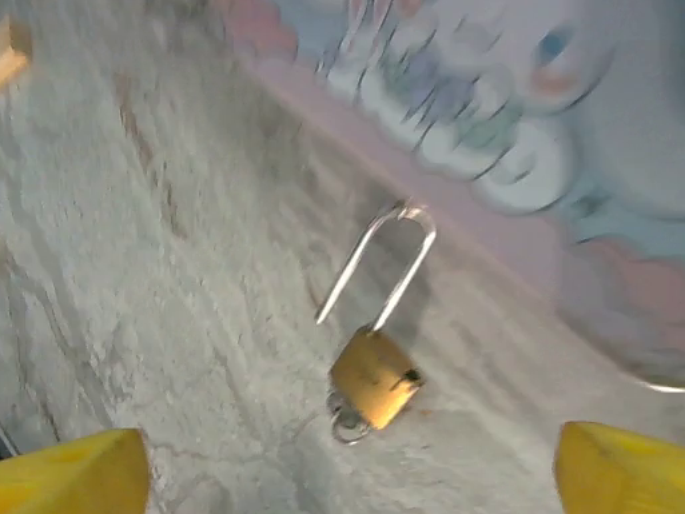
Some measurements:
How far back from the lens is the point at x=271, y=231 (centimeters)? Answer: about 23.5 cm
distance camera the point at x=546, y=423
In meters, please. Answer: about 0.170 m
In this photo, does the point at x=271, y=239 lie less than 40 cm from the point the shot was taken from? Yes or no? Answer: yes
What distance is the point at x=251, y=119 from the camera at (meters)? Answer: about 0.251 m
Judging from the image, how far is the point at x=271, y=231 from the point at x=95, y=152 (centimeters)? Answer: about 14.4 cm
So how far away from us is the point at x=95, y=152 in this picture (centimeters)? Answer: about 30.7 cm
